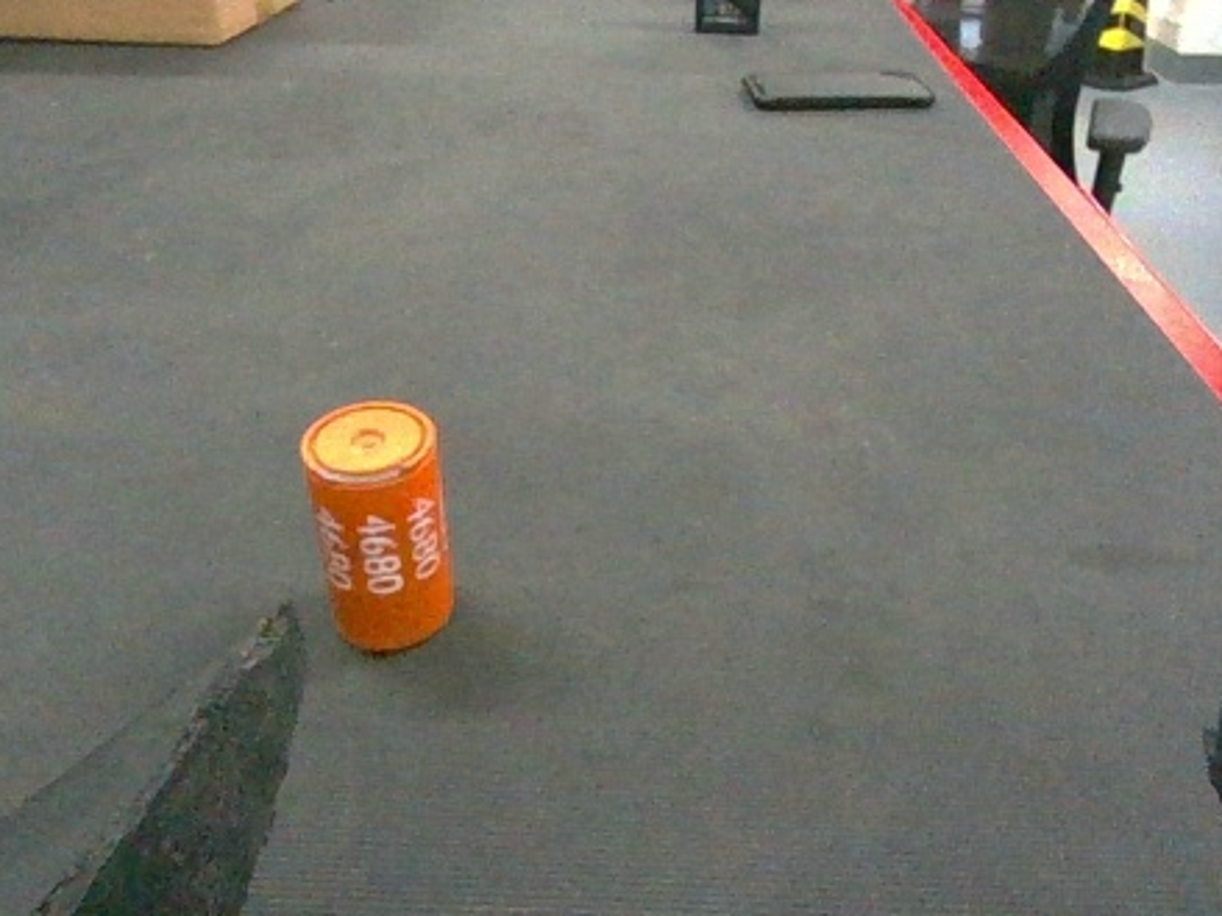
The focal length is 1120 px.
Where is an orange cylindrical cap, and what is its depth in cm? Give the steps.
Position in the image: (368, 452)
Edges: (364, 405), (392, 648)
Apparent size = √((392 - 364)² + (648 - 405)²) = 245 px
Actual size ≈ 8.8 cm
Distance from the camera = focal length · actual size / apparent size = 1120 · 8.8 / 245 = 40.2 cm
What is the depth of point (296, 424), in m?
0.54
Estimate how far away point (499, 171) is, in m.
0.86
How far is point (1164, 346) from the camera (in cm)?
62.9
